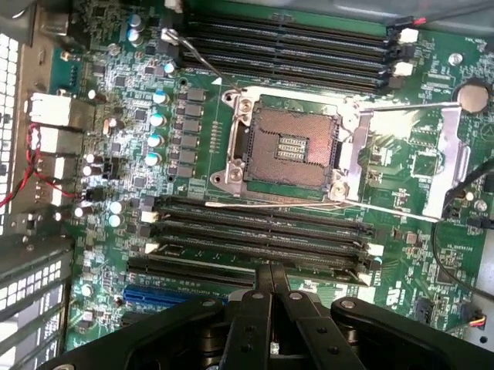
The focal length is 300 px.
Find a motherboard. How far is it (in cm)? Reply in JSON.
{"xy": [338, 140], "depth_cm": 20.5}
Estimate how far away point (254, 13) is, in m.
0.20
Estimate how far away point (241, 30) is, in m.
0.20
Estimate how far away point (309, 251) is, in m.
0.21
